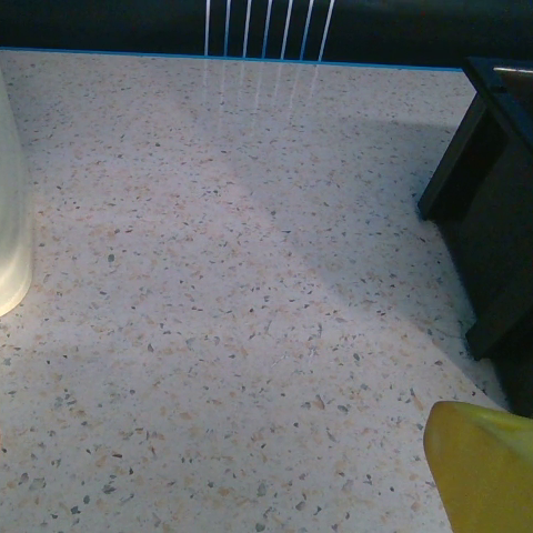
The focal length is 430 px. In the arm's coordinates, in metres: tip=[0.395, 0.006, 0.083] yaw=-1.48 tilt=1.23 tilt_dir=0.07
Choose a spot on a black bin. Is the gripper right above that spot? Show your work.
Black bin: at (503, 200)
Going straight down, the gripper lands at: (197, 514)
Offset right in the image ≈ 0.130 m
Offset up in the image ≈ 0.112 m
Image right, in the arm's axes = (cos(yaw), sin(yaw)) = (cos(-1.48), sin(-1.48)) = (0.091, -0.996)
Image up, in the arm's axes = (-sin(yaw), cos(yaw)) = (0.996, 0.091)
Move = offset right × image right + offset up × image up = 0.130 × (0.091, -0.996) + 0.112 × (0.996, 0.091) = (0.123, -0.119) m
Target = tip + move = (0.395, 0.006) + (0.123, -0.119) = (0.518, -0.113) m
Length of the move = √(0.123² + (-0.119)²) = 0.171 m
Lined up (within 0.02 m)? 0.171 ≥ 0.02, so no
